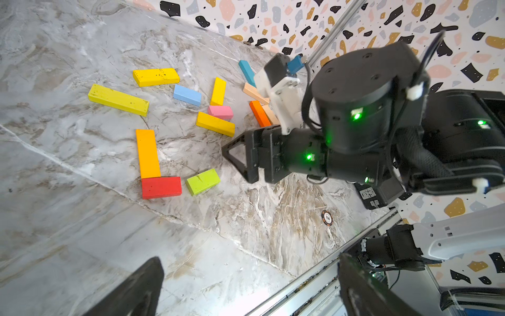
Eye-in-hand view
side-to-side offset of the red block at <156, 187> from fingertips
Left: 153 mm
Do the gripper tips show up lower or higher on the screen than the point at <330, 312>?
Higher
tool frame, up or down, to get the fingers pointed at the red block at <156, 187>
Down
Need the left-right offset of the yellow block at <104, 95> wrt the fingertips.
Left: 259 mm
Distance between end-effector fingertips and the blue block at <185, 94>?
391 mm
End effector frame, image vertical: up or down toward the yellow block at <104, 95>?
Up
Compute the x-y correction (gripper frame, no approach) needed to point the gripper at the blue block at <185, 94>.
Left: 145 mm, up: 39 mm
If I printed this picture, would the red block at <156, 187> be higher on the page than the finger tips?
Yes
